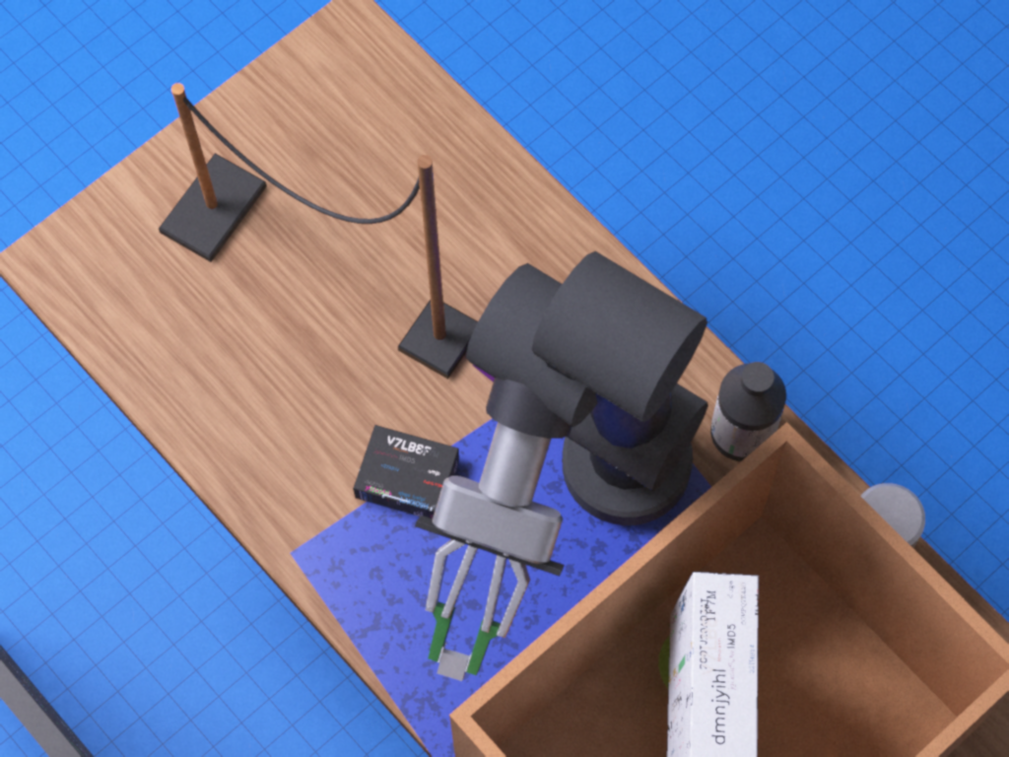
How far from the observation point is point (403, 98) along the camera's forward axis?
229.6cm

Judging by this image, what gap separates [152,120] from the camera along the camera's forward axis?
10.612 feet

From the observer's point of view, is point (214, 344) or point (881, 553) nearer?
point (881, 553)

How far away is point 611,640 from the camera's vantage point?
203.6cm

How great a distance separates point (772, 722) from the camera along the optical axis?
2.039 metres

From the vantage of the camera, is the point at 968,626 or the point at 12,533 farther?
the point at 12,533

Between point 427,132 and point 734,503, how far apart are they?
0.573 m

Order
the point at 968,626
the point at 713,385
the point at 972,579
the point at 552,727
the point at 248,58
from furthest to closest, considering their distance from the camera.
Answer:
1. the point at 248,58
2. the point at 972,579
3. the point at 713,385
4. the point at 552,727
5. the point at 968,626

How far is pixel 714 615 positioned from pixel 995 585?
123.6 centimetres

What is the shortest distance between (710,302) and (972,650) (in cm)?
128.5

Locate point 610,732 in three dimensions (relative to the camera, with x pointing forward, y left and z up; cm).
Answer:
(203.7, -10.1, -33.6)

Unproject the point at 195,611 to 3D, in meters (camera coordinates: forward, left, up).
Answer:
(2.951, 0.425, -0.320)

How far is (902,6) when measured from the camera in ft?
10.827

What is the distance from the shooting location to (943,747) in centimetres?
181.1

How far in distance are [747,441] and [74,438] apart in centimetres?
128.2

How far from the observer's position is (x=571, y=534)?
2113mm

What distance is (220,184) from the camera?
2.242m
